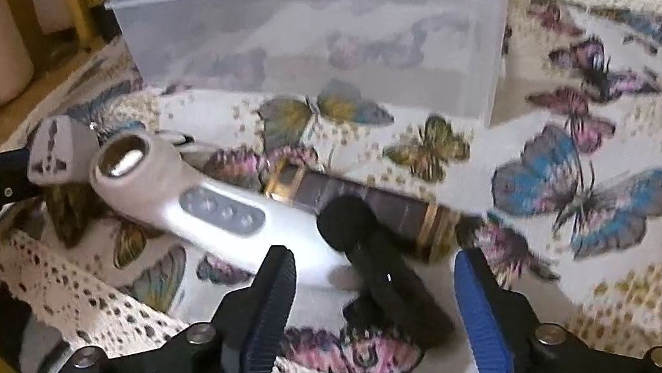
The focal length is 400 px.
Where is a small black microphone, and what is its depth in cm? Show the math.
Pixel: (348, 223)
Edge pixels: (367, 288), (403, 259)
Apparent span = sqrt((403 - 367)^2 + (288 - 259)^2) = 46 px
Physical span: about 1.5 cm
Distance from the camera = focal length * physical span / apparent span = 400 * 1.5 / 46 = 13.0 cm
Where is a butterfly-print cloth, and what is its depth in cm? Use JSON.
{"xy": [643, 185], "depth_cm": 15.3}
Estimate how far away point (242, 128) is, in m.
0.222
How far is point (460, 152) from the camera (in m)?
0.196
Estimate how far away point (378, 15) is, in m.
0.185
